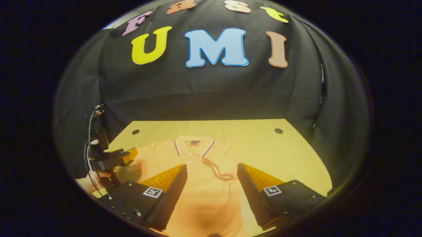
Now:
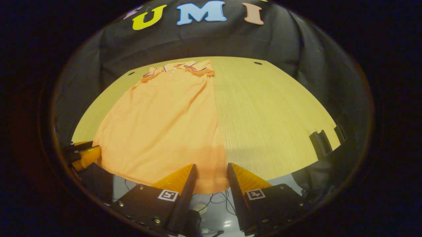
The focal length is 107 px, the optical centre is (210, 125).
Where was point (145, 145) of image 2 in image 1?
out of view
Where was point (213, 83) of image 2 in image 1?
[238, 193]
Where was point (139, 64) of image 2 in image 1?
[143, 115]
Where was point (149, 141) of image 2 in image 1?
out of view
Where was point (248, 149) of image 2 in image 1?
out of view
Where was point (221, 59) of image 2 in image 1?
[240, 129]
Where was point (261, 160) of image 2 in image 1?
out of view
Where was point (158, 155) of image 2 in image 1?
out of view
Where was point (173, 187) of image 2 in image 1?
on the gripper
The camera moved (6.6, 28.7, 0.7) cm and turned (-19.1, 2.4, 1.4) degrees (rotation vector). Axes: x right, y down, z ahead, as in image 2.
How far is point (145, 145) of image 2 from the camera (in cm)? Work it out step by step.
Same point in image 1: out of view, so can't triangulate
Estimated depth ~ 17.5 cm
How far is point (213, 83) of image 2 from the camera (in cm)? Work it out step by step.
Same point in image 1: (238, 193)
Lens distortion: too large to triangulate
Estimated depth ~ 31.5 cm
